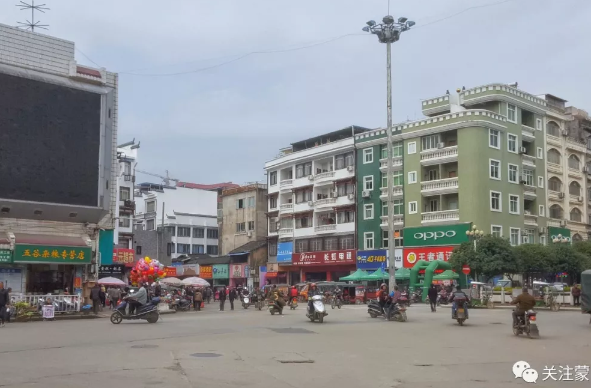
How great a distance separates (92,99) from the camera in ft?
101

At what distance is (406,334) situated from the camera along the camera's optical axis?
63.2 feet

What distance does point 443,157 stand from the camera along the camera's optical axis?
53375 mm

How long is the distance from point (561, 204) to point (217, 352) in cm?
5233

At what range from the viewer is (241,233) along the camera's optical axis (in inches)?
2915

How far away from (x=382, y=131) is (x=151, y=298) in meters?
36.0

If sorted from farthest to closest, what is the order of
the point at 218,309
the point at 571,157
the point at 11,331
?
1. the point at 571,157
2. the point at 218,309
3. the point at 11,331

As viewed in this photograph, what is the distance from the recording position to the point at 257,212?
7263 cm

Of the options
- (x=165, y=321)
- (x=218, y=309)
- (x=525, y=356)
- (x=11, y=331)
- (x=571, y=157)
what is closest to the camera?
(x=525, y=356)

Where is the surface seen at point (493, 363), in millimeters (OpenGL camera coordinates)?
(3818, -3273, -12799)

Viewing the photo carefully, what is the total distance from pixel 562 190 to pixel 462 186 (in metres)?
13.8

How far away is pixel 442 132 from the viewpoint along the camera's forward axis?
53.8m

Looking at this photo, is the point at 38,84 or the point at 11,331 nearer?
the point at 11,331

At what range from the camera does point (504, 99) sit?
54.2 metres

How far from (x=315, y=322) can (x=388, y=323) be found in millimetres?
2739

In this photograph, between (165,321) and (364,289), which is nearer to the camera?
(165,321)

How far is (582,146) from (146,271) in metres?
43.9

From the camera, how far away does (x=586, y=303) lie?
2205 cm

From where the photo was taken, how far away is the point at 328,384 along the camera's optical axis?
10.4 metres

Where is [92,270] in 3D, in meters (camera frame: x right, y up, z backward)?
(-9.80, -3.70, -32.30)

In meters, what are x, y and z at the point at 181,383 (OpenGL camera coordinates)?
(-1.73, -2.86, -10.07)

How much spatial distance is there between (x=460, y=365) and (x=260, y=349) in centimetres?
463

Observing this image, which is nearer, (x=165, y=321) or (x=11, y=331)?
(x=11, y=331)
